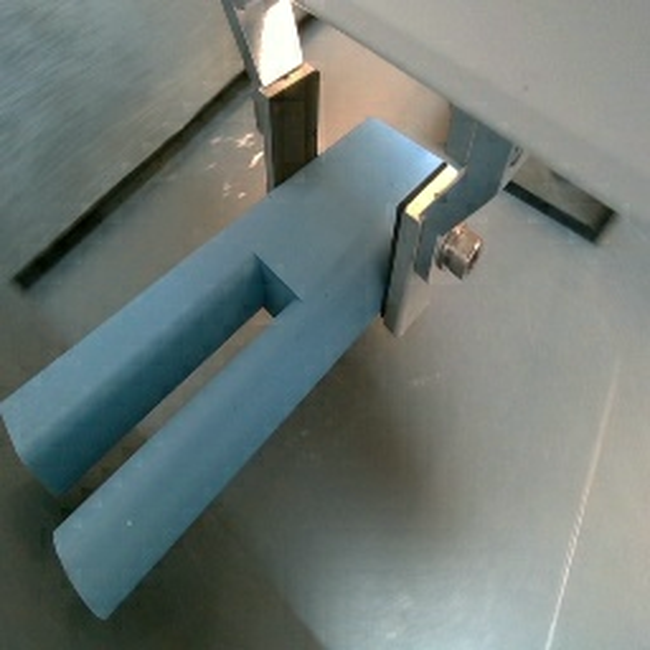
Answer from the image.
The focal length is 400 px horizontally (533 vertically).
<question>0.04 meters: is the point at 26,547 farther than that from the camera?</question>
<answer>yes</answer>
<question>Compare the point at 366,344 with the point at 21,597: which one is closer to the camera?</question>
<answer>the point at 21,597</answer>
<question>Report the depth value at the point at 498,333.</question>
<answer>roughly 0.193 meters</answer>
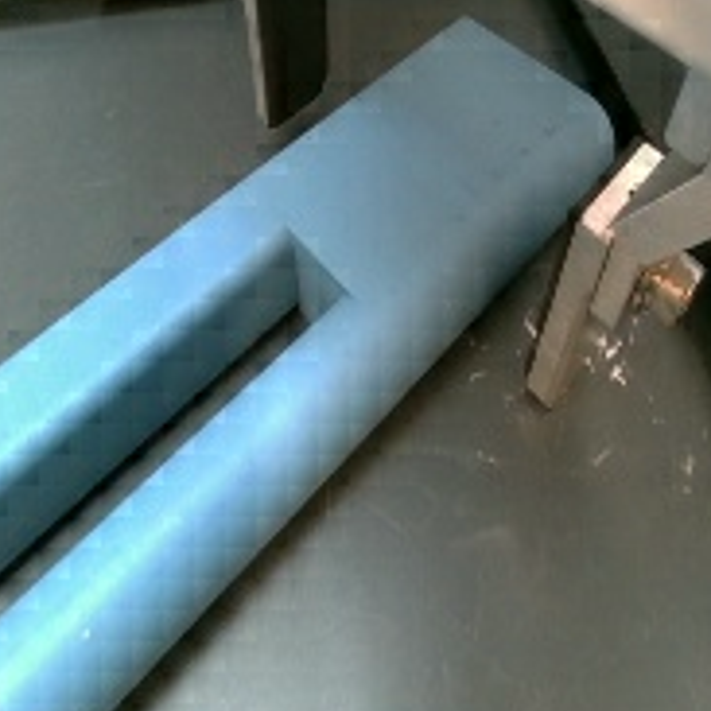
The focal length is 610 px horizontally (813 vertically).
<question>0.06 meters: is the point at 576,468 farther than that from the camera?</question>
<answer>yes</answer>
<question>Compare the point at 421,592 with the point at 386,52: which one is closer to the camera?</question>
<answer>the point at 421,592</answer>
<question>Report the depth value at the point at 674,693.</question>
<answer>roughly 0.101 meters</answer>
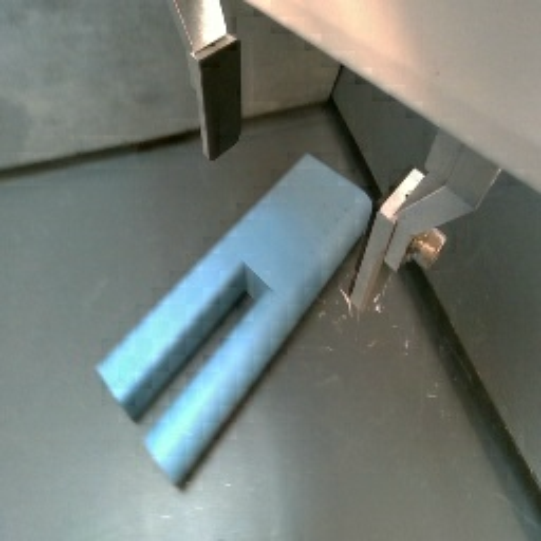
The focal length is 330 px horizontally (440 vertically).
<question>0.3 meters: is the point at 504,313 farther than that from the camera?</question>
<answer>no</answer>
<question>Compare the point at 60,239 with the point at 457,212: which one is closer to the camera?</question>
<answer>the point at 457,212</answer>
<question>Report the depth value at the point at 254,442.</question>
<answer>roughly 0.147 meters</answer>
